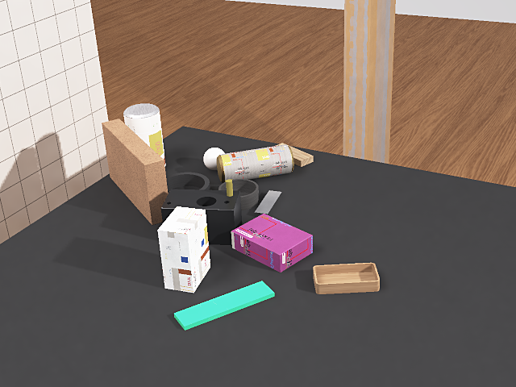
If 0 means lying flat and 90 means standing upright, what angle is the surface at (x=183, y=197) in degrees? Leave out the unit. 0
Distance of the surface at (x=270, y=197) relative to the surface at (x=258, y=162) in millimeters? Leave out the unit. 85
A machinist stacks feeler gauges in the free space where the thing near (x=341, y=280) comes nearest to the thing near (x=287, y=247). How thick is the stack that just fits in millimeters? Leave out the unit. 41
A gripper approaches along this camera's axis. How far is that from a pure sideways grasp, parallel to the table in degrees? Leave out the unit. 28
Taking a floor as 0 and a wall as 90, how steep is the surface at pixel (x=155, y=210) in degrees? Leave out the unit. 89
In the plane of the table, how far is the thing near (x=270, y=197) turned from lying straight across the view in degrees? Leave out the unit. 71
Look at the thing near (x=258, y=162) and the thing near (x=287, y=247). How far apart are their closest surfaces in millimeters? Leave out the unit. 162
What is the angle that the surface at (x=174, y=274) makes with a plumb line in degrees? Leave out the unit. 0
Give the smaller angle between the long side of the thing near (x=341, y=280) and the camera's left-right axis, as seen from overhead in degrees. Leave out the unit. 2
